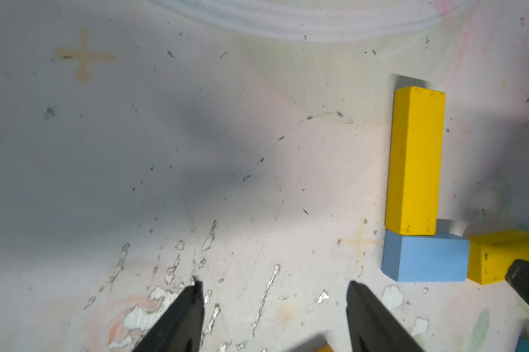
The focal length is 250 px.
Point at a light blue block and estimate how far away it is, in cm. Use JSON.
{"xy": [420, 259], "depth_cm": 16.0}
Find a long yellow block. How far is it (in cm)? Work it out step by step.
Pixel: (418, 113)
Edge pixels: (390, 159), (440, 162)
Size in pixels = √((440 − 390)² + (162 − 159)²) = 50 px
True size ≈ 3.2 cm
Distance = focal length × true size / size in pixels = 250 × 3.2 / 50 = 16.0 cm
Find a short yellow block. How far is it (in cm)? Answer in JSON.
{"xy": [498, 248], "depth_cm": 17.9}
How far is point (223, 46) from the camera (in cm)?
13.7
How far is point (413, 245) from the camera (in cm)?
15.8
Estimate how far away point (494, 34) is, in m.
0.197
